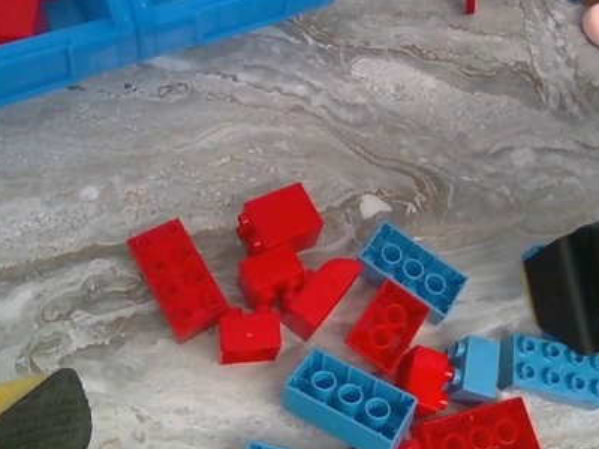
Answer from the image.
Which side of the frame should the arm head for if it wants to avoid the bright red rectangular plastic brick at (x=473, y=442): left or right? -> left
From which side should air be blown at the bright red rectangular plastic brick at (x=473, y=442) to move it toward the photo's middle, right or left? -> right
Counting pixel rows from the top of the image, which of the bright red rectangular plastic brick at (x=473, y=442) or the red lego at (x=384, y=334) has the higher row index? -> the bright red rectangular plastic brick
